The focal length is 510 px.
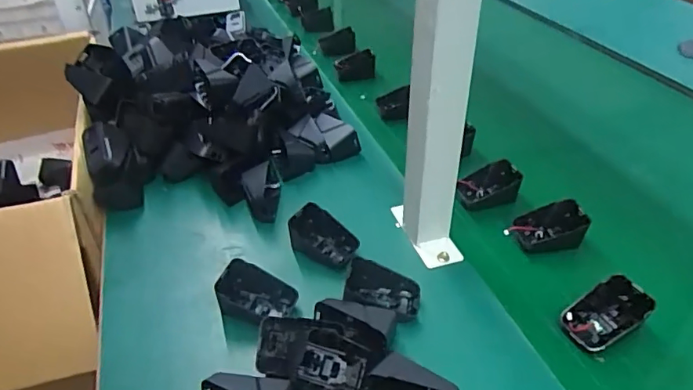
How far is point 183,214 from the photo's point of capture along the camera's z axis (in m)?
0.585

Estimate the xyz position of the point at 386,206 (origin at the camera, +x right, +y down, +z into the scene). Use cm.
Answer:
(4.8, 1.3, 60.6)

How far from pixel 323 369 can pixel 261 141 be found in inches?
12.26

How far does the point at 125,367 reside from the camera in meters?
0.421

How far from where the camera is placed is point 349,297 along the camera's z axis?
45.0cm

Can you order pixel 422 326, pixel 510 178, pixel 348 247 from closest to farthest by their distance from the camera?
pixel 422 326
pixel 348 247
pixel 510 178

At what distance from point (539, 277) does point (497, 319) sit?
0.104 metres

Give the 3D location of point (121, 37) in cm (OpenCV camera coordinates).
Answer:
(-32.1, -22.6, 73.5)

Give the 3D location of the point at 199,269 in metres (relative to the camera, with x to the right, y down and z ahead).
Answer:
(-0.148, 0.076, 0.519)

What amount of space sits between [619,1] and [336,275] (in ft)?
3.289

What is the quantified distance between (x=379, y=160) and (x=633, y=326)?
0.352 meters

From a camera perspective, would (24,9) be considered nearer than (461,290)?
No

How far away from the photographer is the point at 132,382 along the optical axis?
1.351ft

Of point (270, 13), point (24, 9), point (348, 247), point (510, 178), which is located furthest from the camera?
point (270, 13)

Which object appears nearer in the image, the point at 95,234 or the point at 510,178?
the point at 95,234

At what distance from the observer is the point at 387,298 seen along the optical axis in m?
0.491

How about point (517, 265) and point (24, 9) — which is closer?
point (517, 265)

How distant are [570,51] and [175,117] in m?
0.824

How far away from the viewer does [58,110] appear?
829mm

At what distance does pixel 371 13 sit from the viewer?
7.039ft

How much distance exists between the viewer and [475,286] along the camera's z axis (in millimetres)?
506

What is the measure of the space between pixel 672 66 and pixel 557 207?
1.939 ft

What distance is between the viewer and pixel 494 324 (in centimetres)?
46.9
